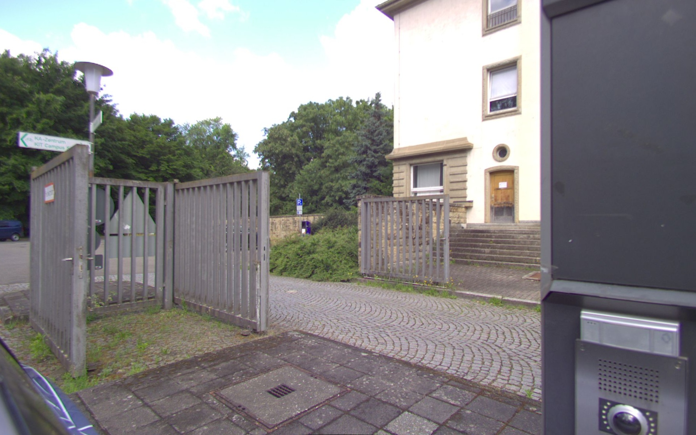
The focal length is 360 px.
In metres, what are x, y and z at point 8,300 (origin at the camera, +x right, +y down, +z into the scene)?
(-6.07, 1.48, 6.57)

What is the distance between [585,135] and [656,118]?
6.23 feet

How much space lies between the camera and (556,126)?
13.3m

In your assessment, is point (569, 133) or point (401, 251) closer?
point (401, 251)

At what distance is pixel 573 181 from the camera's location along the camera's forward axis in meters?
13.1

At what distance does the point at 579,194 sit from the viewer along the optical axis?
13.0m

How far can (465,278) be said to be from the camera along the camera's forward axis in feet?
32.1

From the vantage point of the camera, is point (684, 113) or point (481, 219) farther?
point (481, 219)

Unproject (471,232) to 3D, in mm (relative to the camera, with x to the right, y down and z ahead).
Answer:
(4838, 604, 13527)

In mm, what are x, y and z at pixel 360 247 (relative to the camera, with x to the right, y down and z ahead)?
(614, 1028, 12334)

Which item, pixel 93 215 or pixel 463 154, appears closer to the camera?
pixel 463 154

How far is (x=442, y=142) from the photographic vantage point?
16339mm

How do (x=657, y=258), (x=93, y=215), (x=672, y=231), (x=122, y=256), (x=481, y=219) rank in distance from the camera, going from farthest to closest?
(x=93, y=215) > (x=481, y=219) > (x=672, y=231) > (x=657, y=258) > (x=122, y=256)

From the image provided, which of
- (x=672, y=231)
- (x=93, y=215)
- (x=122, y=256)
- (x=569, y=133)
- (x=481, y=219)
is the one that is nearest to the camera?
(x=122, y=256)

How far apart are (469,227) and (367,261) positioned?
682 cm

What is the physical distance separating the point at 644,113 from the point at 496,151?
15.4ft

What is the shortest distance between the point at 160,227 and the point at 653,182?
1405 cm

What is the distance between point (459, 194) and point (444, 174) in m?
1.15

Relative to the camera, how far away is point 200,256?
583 centimetres

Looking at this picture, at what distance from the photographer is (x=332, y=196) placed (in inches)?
1501

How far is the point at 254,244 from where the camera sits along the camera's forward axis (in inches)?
193

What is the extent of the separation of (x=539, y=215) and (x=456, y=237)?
3.26 metres

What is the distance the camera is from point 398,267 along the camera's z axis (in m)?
9.53
